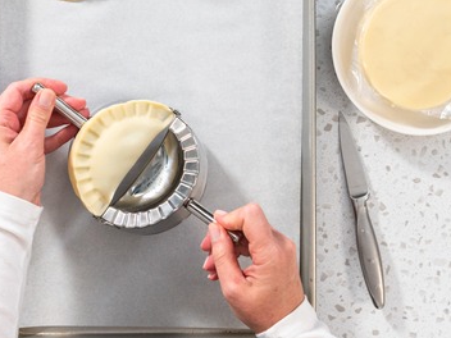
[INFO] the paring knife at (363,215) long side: 7.5 in
